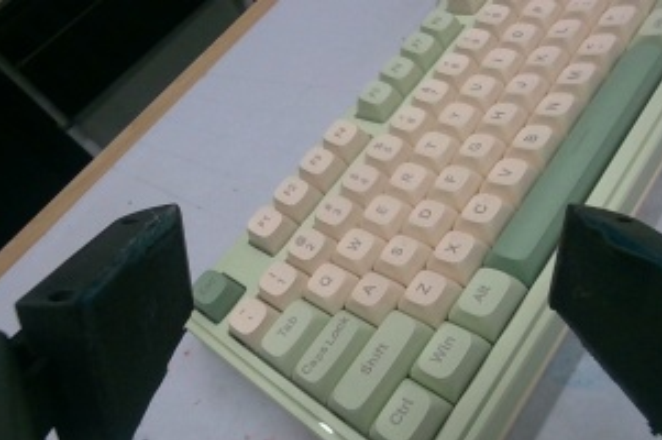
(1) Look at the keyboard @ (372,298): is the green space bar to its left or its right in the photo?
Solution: right
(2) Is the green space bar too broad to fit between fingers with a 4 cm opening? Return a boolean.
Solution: false
